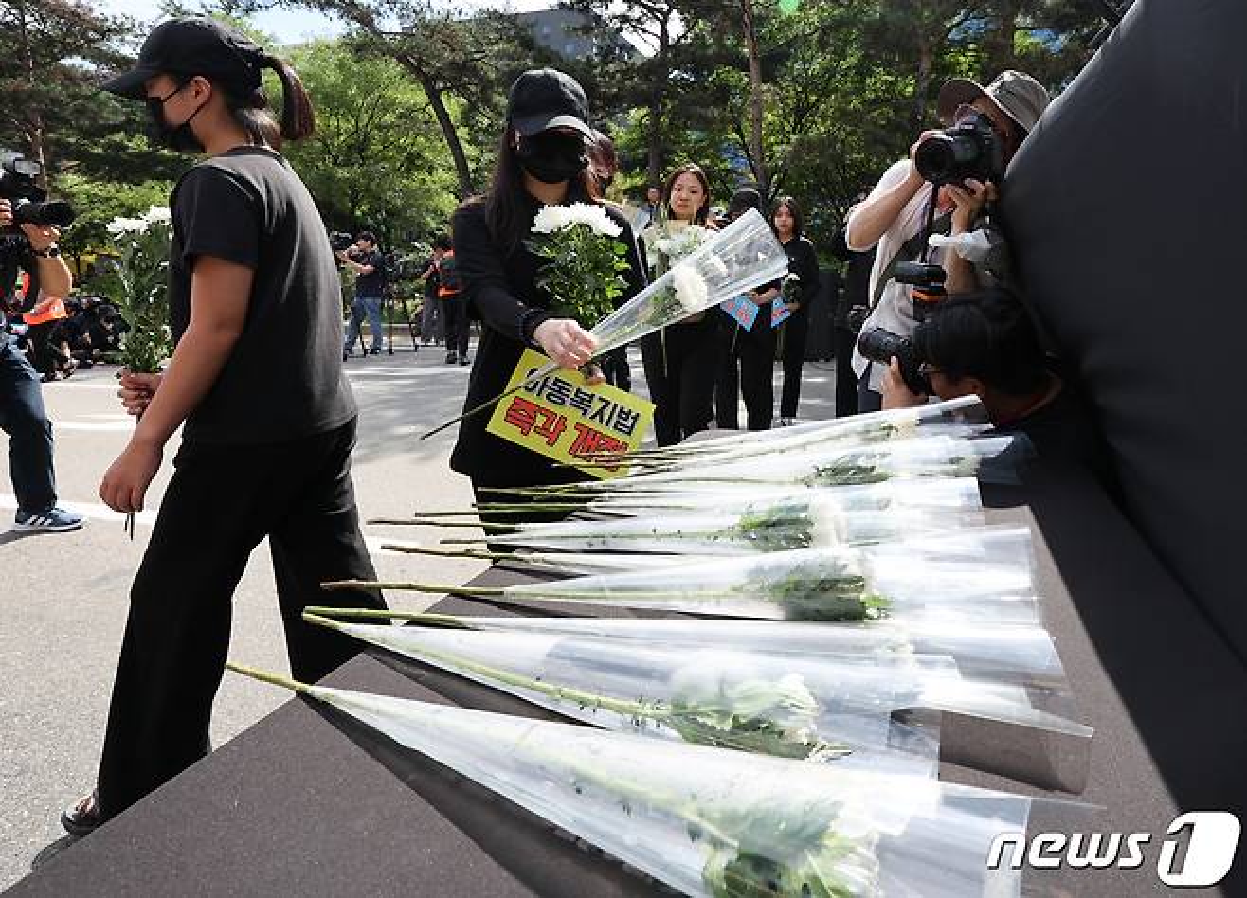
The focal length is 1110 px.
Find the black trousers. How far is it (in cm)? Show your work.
Pixel: (205, 592)
Edge pixels: (103, 808), (353, 421)
Apparent size = √((353 − 103)² + (808 − 421)²) = 461 px
True size ≈ 78.4 cm
Depth = focal length × true size / apparent size = 1110 × 78.4 / 461 = 188.8 cm
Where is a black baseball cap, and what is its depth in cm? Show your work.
Pixel: (192, 57)
Edge pixels: (101, 86), (262, 50)
Apparent size = √((262 − 101)² + (86 − 50)²) = 165 px
True size ≈ 27.9 cm
Depth = focal length × true size / apparent size = 1110 × 27.9 / 165 = 187.7 cm
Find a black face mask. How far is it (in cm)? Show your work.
Pixel: (552, 156)
Edge pixels: (516, 154), (588, 160)
Apparent size = √((588 − 516)² + (160 − 154)²) = 72 px
True size ≈ 14.2 cm
Depth = focal length × true size / apparent size = 1110 × 14.2 / 72 = 218.9 cm
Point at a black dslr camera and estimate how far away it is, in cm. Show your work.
Pixel: (961, 154)
Edge pixels: (914, 163), (1003, 146)
Apparent size = √((1003 − 914)² + (163 − 146)²) = 91 px
True size ≈ 17.6 cm
Depth = focal length × true size / apparent size = 1110 × 17.6 / 91 = 214.7 cm
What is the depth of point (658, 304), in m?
2.18
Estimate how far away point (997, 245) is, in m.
2.19
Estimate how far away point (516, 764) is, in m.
1.14
